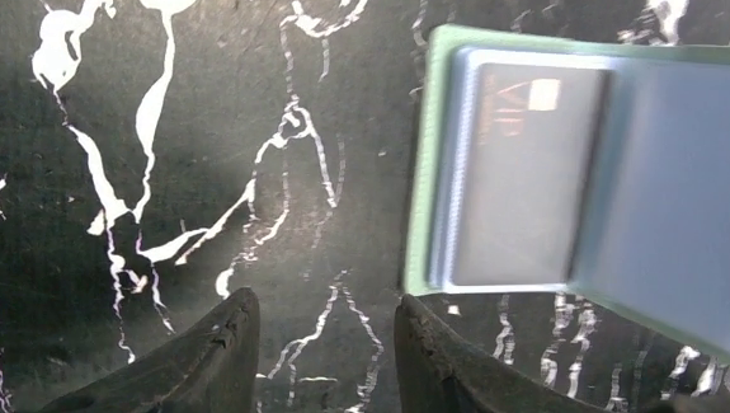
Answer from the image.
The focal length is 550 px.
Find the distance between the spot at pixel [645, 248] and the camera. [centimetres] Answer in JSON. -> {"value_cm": 21}
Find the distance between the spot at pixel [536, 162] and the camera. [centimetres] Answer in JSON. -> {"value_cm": 22}
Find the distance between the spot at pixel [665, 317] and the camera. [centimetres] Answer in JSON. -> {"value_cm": 21}
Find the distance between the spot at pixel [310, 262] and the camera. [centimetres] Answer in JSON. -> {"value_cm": 20}
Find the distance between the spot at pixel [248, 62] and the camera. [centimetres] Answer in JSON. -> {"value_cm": 17}
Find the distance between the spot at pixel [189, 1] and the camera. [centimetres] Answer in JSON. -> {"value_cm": 16}
